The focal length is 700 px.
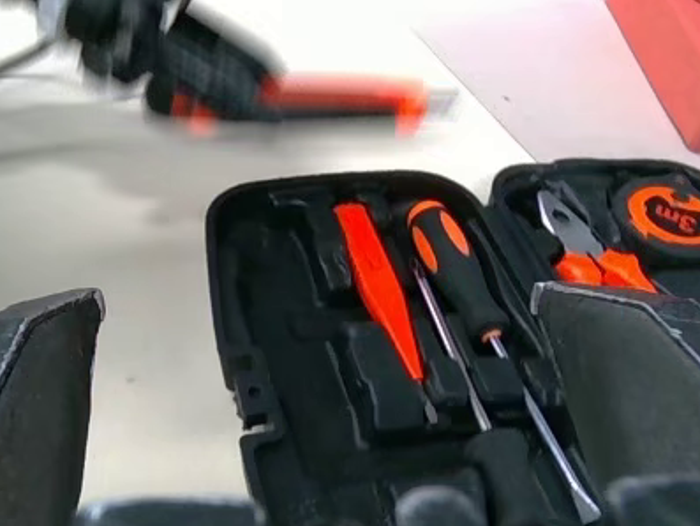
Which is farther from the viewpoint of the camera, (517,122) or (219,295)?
(517,122)

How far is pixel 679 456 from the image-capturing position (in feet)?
0.236

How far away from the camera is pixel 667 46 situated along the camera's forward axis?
0.517m

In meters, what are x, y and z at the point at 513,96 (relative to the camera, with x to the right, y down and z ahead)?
(0.113, -0.116, 0.505)

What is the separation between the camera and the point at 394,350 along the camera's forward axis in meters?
0.290

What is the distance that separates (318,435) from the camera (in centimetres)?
26.0

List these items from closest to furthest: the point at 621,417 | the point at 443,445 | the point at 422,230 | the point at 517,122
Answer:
the point at 621,417, the point at 443,445, the point at 422,230, the point at 517,122

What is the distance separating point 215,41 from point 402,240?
129 mm

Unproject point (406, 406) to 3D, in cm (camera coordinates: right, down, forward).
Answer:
(2.1, 5.6, 27.2)

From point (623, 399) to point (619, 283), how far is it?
0.270m

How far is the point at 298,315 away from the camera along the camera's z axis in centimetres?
30.5

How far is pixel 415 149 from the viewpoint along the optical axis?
43.3 centimetres

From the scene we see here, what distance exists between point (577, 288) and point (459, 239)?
0.795 feet

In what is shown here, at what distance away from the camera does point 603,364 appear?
8.8 centimetres

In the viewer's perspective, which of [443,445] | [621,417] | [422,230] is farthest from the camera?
[422,230]

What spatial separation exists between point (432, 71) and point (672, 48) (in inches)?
6.41

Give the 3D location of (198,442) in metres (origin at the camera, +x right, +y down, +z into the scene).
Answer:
(-0.058, 0.068, 0.259)

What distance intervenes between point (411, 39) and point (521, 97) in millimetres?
97

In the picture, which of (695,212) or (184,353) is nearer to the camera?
(184,353)

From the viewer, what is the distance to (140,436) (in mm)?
255

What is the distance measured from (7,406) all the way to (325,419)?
0.210 metres

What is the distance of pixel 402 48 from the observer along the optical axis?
0.528 metres

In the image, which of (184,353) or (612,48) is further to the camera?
(612,48)
